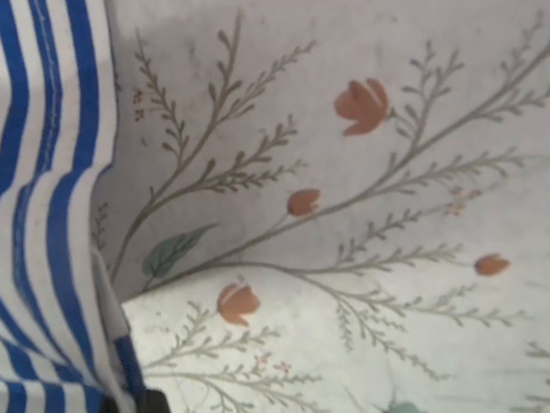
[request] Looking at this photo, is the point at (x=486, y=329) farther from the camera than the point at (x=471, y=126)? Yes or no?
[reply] yes
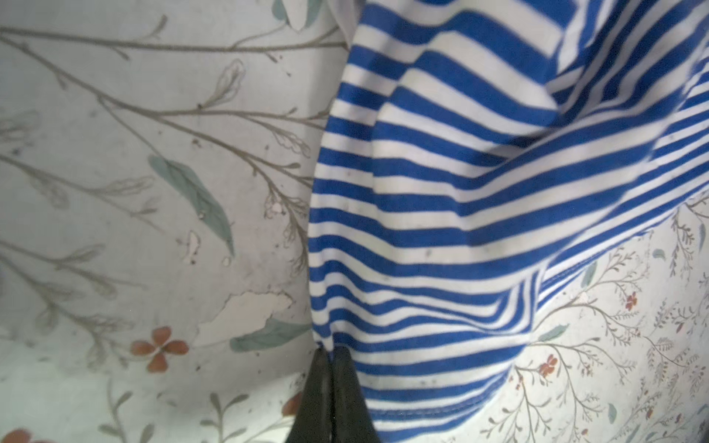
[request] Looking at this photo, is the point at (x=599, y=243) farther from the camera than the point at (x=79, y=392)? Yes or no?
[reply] yes
